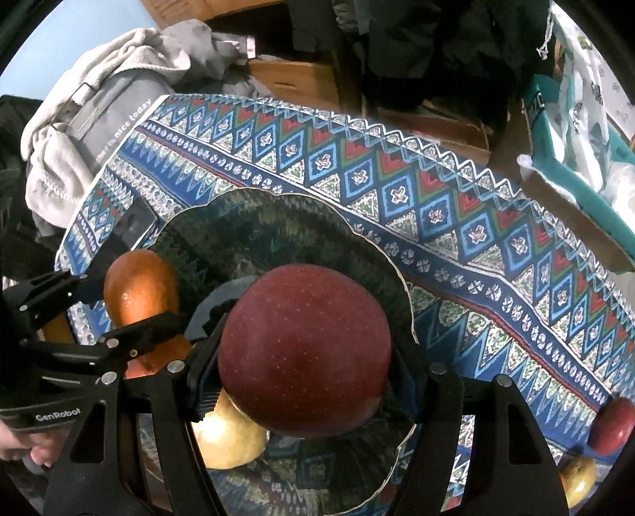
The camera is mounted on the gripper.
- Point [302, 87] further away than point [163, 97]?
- yes
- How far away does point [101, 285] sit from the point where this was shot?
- about 5.3 in
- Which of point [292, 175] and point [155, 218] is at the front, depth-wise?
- point [292, 175]
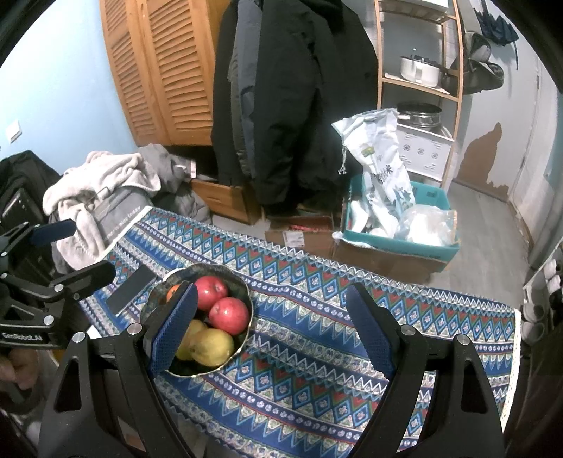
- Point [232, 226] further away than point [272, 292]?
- yes
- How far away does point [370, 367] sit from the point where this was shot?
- about 11.4 in
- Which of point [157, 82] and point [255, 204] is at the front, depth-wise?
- point [157, 82]
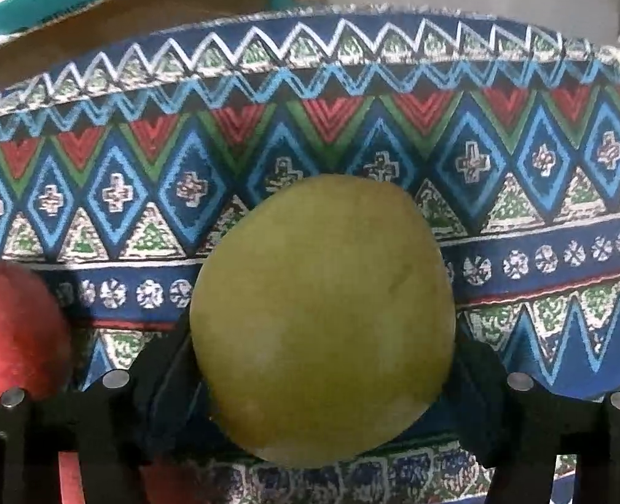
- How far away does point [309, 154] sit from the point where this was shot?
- about 5.4 in
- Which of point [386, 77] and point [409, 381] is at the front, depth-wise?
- point [409, 381]
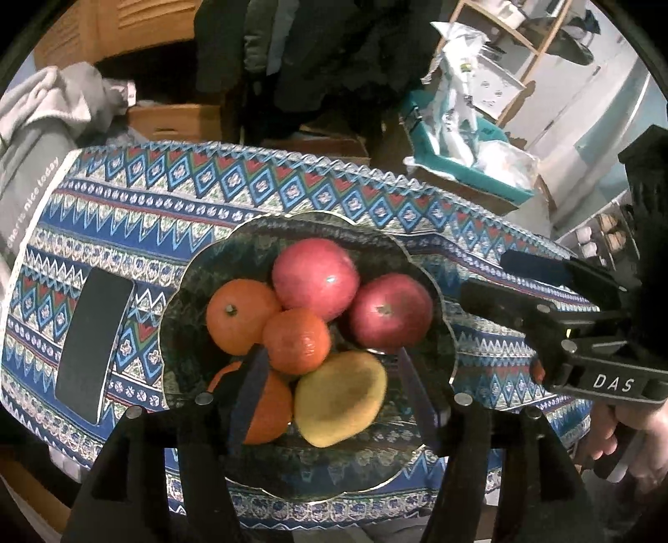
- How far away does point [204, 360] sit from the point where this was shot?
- about 7.5 in
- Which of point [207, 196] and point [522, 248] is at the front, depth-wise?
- point [207, 196]
